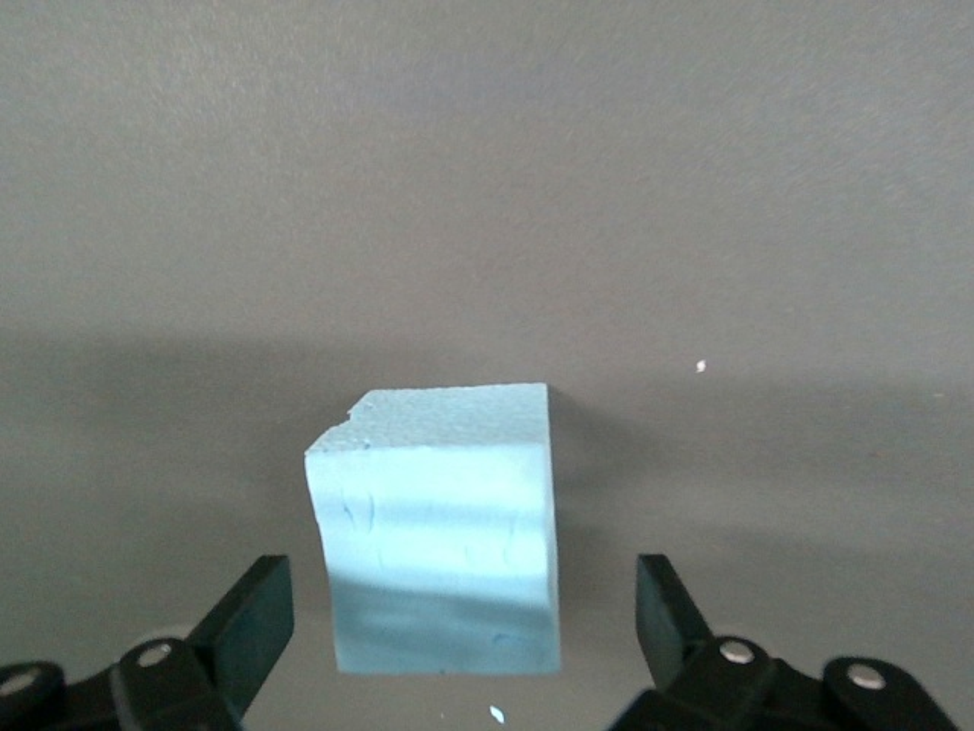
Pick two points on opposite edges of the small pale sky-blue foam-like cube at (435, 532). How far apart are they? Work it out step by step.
True size ≈ 5.5 cm
Endpoints: (321, 538), (554, 527)
Apparent size = √((554 − 321)² + (538 − 527)²) = 233 px
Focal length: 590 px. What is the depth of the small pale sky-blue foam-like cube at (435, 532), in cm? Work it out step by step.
Distance from the camera = focal length × true size ÷ apparent size = 590 × 5.5 ÷ 233 = 13.9 cm
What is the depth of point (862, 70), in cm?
16.7
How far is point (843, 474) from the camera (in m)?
0.194
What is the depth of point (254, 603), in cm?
12.9
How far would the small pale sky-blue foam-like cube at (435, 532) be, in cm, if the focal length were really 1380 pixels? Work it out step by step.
Distance from the camera = focal length × true size ÷ apparent size = 1380 × 5.5 ÷ 233 = 32.6 cm
